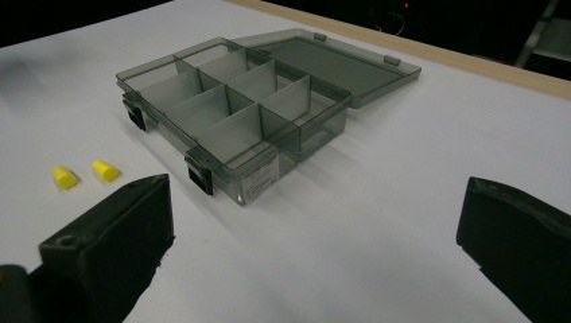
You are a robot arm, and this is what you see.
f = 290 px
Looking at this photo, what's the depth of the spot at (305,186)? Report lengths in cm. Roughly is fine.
Looks like 23 cm.
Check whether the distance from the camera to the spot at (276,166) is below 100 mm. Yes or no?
No
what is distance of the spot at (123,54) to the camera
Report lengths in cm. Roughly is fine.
It's 44 cm away.
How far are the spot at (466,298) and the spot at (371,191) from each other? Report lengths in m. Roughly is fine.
Just about 0.09 m.
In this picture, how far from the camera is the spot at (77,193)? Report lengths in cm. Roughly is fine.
About 24 cm.
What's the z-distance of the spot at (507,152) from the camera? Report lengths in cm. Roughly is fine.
The spot at (507,152) sits about 24 cm away.
